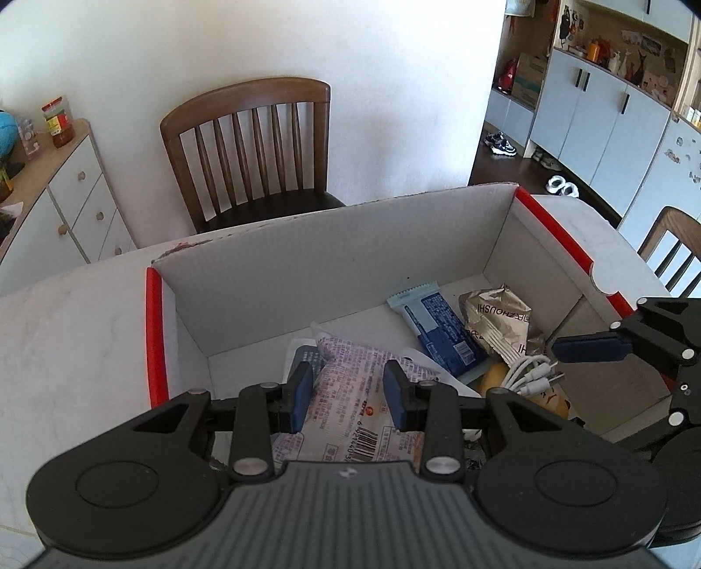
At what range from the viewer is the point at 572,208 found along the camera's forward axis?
1.381 ft

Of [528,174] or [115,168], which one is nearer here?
[115,168]

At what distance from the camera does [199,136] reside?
0.719 metres

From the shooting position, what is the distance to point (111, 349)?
247mm

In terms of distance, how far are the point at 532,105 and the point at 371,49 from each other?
1.905 metres

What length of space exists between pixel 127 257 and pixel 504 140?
263.3 centimetres

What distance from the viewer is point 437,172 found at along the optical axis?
1.158 meters

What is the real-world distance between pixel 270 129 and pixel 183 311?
2.567 feet

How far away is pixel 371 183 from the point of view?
1.120 metres

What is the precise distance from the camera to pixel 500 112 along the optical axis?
2.236 metres

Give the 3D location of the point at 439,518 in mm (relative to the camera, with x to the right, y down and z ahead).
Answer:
(16, 38, 44)

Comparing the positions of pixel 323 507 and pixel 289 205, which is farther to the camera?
pixel 289 205

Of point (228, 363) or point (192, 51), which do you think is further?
point (192, 51)

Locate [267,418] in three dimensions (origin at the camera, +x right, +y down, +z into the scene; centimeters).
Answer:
(-2.1, 3.3, 8.1)

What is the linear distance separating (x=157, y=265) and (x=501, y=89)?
2.914 metres

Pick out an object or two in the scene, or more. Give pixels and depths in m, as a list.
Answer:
- desk [66, 333]: 0.252 m
- purple-printed snack packet [351, 385]: 0.151 m
- red-edged cardboard box [333, 263]: 0.226 m

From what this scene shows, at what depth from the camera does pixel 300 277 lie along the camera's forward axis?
0.223 m

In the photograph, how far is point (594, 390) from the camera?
196mm
